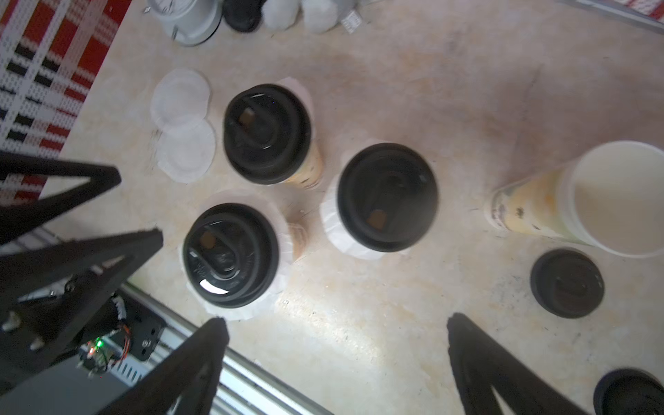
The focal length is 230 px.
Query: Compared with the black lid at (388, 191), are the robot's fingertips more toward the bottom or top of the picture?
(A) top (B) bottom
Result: (B) bottom
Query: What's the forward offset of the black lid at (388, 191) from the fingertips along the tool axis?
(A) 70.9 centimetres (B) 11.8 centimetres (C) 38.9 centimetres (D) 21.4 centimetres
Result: (B) 11.8 centimetres
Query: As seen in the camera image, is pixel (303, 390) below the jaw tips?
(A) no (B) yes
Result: (B) yes
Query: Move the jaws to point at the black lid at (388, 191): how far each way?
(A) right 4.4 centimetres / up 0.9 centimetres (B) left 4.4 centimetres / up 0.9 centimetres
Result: (A) right 4.4 centimetres / up 0.9 centimetres
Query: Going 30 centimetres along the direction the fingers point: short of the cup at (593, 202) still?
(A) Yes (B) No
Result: (B) No
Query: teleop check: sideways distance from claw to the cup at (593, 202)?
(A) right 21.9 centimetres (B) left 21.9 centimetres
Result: (A) right 21.9 centimetres
